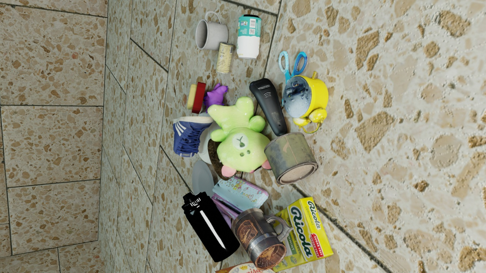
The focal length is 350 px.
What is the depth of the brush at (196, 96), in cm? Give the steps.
Opposite edges: (199, 82), (192, 112)
Physical size across the line of sight ≈ 9.7 cm
Size in pixels = √((199 − 192)² + (112 − 82)²) = 31 px
Distance = focal length × physical size ÷ size in pixels = 350 × 9.7 ÷ 31 = 109.5 cm
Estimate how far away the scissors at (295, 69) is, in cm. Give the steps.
Opposite edges: (285, 51), (285, 83)
Physical size across the line of sight ≈ 6.9 cm
Size in pixels = 83 − 51 = 32 px
Distance = focal length × physical size ÷ size in pixels = 350 × 6.9 ÷ 32 = 75.5 cm
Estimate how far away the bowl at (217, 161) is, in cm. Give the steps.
Opposite edges: (211, 139), (222, 179)
Physical size across the line of sight ≈ 11.2 cm
Size in pixels = √((222 − 211)² + (179 − 139)²) = 41 px
Distance = focal length × physical size ÷ size in pixels = 350 × 11.2 ÷ 41 = 95.6 cm
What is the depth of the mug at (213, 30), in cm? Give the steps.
Opposite edges: (211, 11), (211, 49)
Physical size across the line of sight ≈ 11.1 cm
Size in pixels = 49 − 11 = 38 px
Distance = focal length × physical size ÷ size in pixels = 350 × 11.1 ÷ 38 = 102.2 cm
